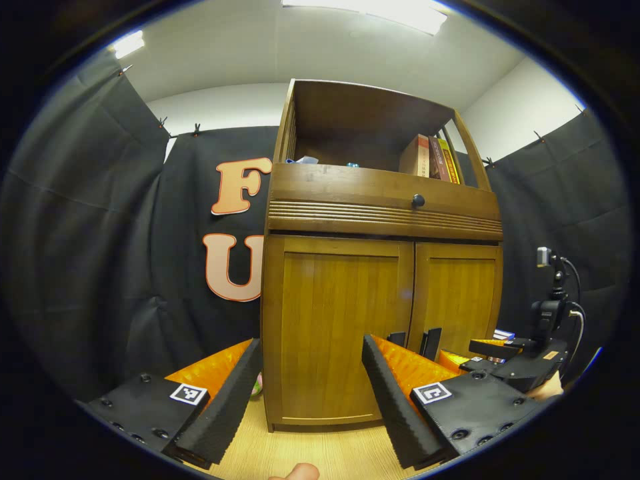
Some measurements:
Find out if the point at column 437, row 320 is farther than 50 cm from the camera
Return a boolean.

False

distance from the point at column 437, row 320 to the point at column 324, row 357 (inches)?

~9.5 in.

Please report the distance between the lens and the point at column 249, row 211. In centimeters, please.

~89.3 cm.

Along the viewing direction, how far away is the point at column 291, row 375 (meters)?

~0.326 m.

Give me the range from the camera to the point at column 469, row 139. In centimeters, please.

~50.2 cm.

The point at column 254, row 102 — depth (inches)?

~44.7 in.

